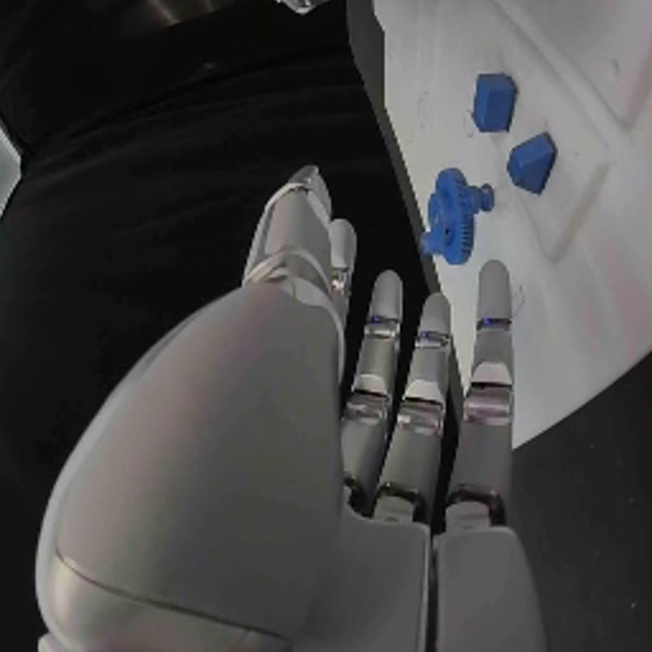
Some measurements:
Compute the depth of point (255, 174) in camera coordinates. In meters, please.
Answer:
Roughly 0.896 m from the viewpoint.
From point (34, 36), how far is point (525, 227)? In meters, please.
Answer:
Estimated: 1.559 m.
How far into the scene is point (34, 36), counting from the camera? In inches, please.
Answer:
Maybe 31.2 in.
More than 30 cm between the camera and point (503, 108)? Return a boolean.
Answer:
false
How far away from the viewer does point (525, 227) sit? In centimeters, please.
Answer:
It's 16.8 cm away.
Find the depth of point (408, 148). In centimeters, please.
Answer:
Around 36.2 cm.
